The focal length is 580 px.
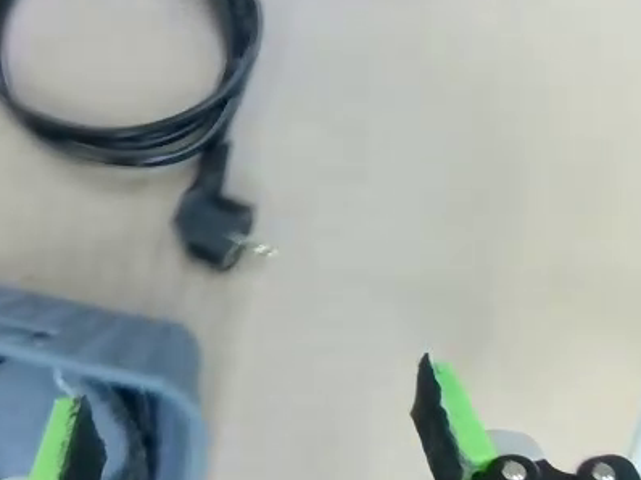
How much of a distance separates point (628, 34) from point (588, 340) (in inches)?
8.01

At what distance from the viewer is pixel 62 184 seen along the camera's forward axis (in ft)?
0.998

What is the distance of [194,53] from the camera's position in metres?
0.307

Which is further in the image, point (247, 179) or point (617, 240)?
point (617, 240)

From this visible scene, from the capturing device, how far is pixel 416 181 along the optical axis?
32.8cm

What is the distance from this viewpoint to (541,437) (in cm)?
35.3

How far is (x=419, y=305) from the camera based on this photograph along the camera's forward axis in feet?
1.097

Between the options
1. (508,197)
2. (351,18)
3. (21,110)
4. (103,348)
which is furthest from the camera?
(508,197)

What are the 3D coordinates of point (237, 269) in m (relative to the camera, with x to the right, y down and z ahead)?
(-0.046, 0.016, 0.320)

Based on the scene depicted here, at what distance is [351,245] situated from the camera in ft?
1.071

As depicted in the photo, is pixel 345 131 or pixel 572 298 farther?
pixel 572 298

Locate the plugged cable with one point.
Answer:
[124,144]

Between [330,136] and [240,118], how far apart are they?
5.1cm

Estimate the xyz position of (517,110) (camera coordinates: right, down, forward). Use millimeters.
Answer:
(119, -77, 332)

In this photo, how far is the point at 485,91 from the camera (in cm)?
32.8

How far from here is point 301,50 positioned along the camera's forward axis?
314 millimetres

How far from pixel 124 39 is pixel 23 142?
83mm

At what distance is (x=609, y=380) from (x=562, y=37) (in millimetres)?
225
